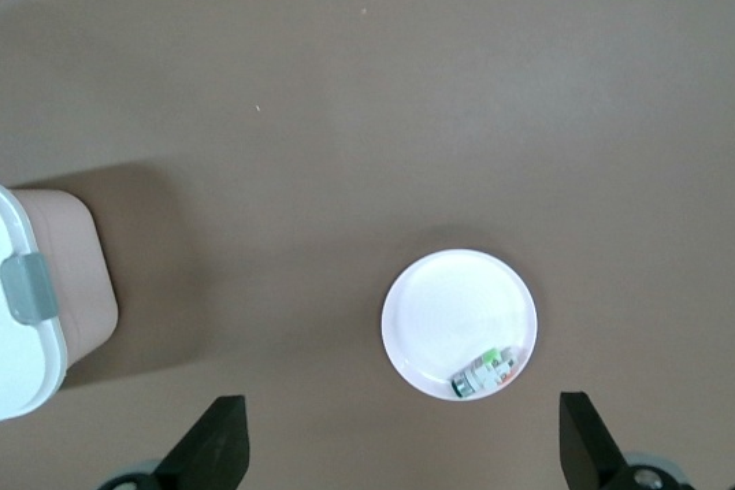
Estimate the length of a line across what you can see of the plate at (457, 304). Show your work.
True size ≈ 18.4 cm
Edge pixels: (382, 325), (537, 325)
Size in pixels = 537 − 382 = 155 px
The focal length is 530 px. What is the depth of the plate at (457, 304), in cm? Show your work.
Distance from the camera = focal length × true size / size in pixels = 530 × 18.4 / 155 = 62.9 cm
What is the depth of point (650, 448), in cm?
65.7
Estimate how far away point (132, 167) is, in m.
0.630
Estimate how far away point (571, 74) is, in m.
0.610
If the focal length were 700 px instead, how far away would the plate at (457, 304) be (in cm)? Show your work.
Distance from the camera = focal length × true size / size in pixels = 700 × 18.4 / 155 = 83.1 cm
